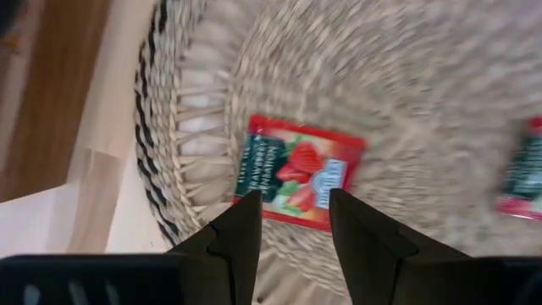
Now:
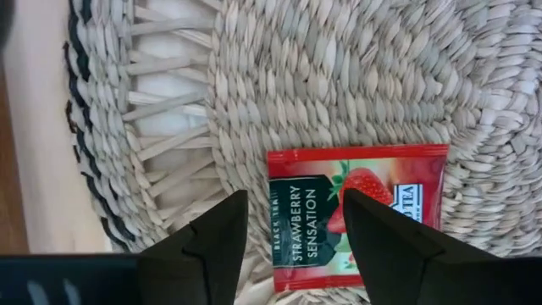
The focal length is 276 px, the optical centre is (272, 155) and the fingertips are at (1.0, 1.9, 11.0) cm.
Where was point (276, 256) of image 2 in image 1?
[239, 187]
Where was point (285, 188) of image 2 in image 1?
[256, 142]
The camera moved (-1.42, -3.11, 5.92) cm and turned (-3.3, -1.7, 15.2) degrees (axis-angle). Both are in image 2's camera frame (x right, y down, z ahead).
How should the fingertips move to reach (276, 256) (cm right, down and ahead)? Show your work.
In image 1: (239, 187)
Lens distortion: small
With the camera's turn undone = (239, 187) rotated by (3.3, 1.7, -15.2) degrees = (255, 177)
Shift in y = 177 - 256 = -79 px
Pixels from centre = 177 - 155 = 22 px
Depth = (focal length * move down - pixels from centre * move ahead) / shift = (276 * (-3.11) - 22 * 5.92) / (-79) = (-858.36 - 130.24) / (-79) = -988.6 / (-79) = 12.5 cm
Right of the camera = (x - centre x) * depth / focal length = (276 - 272) * 12.5 / 276 = 0.2 cm
Down from the camera = (y - centre y) * depth / focal length = (256 - 155) * 12.5 / 276 = 4.6 cm
From the fingertips = (right, down, depth) - fingertips = (0.2, 4.6, 12.5) - (1.0, 1.9, 11.0) = (-0.8, 2.7, 1.5) cm
Between the fingers? no
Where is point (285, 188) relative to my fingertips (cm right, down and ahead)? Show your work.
In image 1: (256, 142)
Lens distortion: small
With the camera's turn undone = (256, 142) rotated by (3.3, 1.7, -15.2) degrees = (259, 130)
Shift in y = 130 - 188 = -58 px
Pixels from centre = 130 - 155 = -25 px
Depth = (focal length * move down - pixels from centre * move ahead) / shift = (276 * (-3.11) - (-25) * 5.92) / (-58) = (-858.36 - (-148)) / (-58) = -710.36 / (-58) = 12.2 cm
Right of the camera = (x - centre x) * depth / focal length = (285 - 272) * 12.2 / 276 = 0.6 cm
Down from the camera = (y - centre y) * depth / focal length = (188 - 155) * 12.2 / 276 = 1.5 cm
From the fingertips = (right, down, depth) - fingertips = (0.6, 1.5, 12.2) - (1.0, 1.9, 11.0) = (-0.4, -0.4, 1.2) cm
Between the fingers? maybe
